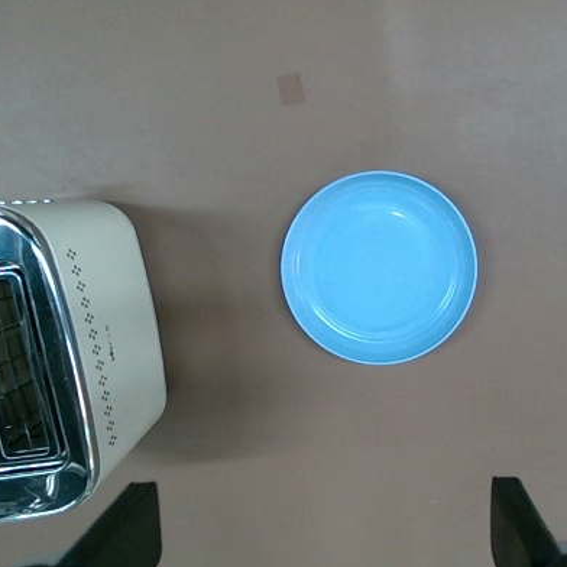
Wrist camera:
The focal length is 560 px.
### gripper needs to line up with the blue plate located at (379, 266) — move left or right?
right

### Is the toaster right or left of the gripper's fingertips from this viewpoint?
left

